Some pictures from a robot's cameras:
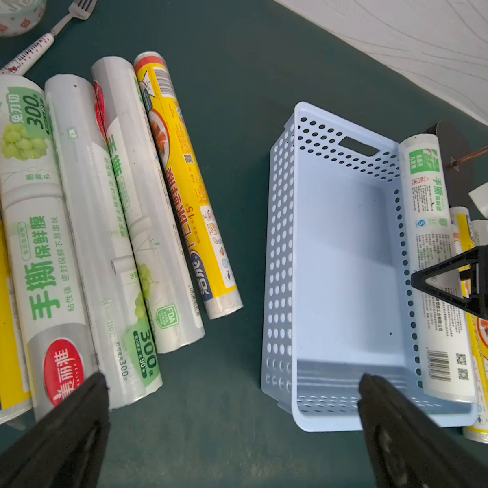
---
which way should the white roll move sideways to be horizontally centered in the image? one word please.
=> right
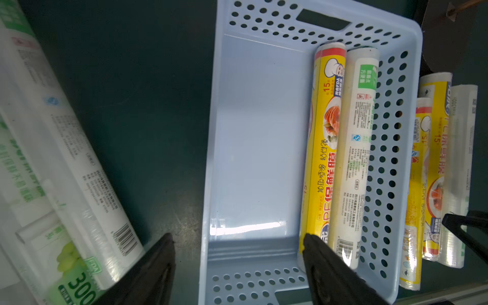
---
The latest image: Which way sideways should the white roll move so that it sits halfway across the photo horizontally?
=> left
